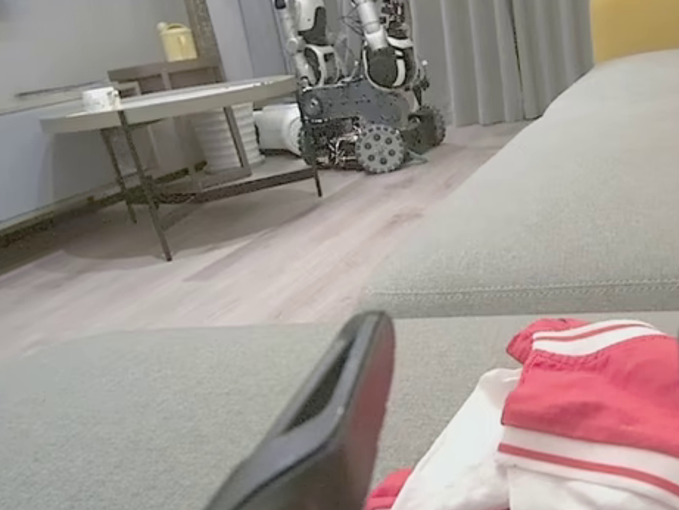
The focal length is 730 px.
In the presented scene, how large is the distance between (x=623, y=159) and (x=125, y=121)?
5.560 feet

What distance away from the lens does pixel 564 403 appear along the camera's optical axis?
28.8cm

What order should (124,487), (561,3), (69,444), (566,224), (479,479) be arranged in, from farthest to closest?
(561,3)
(566,224)
(69,444)
(124,487)
(479,479)

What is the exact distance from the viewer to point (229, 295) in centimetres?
195.8

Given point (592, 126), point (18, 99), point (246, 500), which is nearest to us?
point (246, 500)

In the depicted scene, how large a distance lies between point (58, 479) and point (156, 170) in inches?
120.56

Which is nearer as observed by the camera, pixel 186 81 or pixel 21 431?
pixel 21 431

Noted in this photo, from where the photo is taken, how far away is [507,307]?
0.69 meters

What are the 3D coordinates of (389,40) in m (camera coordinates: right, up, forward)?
(0.211, 0.891, 3.086)

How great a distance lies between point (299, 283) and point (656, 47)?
1731 millimetres

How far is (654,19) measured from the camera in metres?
2.61

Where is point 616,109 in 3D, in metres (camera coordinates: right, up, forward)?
(0.539, 0.291, 1.365)

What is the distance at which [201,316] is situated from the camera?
1.84 m

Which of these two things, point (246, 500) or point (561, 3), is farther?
point (561, 3)

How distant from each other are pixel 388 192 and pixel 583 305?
6.913 ft

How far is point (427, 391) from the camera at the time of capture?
434 mm

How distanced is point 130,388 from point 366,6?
2717 mm

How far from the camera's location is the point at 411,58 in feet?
10.51

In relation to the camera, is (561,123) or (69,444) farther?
(561,123)

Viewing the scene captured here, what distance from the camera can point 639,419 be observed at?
0.886 feet

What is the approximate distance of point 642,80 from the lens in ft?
6.04

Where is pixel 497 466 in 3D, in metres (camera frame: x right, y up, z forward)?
(0.064, -0.088, 0.294)

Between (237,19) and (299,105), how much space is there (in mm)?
1184
